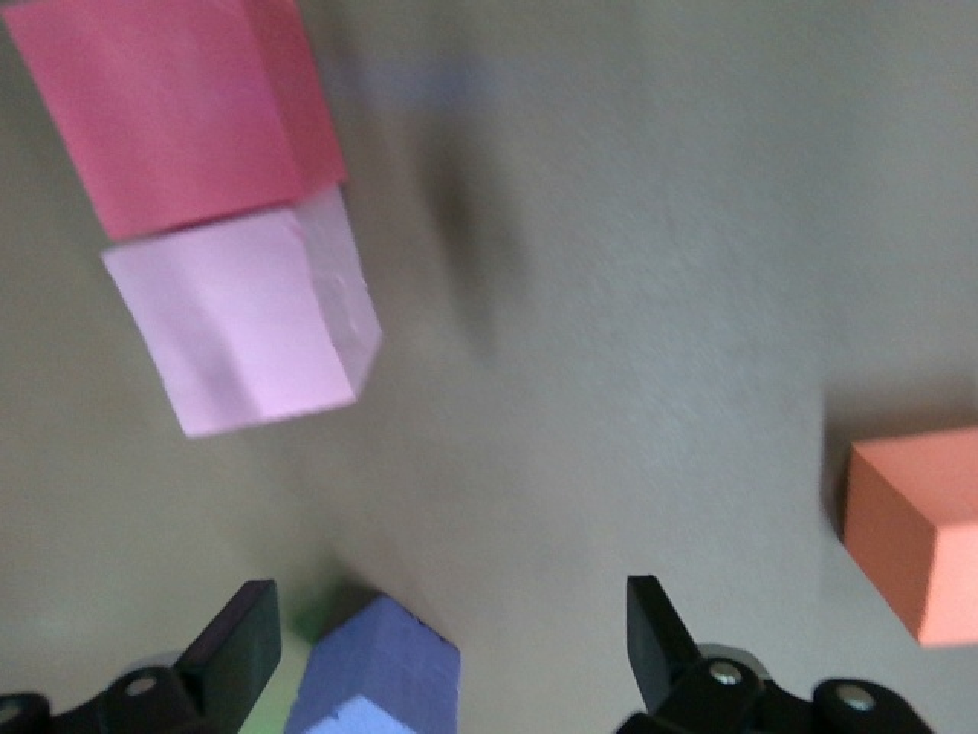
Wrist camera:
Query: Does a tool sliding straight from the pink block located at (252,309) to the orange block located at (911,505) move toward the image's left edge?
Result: no
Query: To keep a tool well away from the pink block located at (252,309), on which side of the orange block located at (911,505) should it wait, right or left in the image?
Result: right
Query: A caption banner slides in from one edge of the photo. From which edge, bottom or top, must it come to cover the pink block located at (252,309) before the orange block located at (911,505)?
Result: top
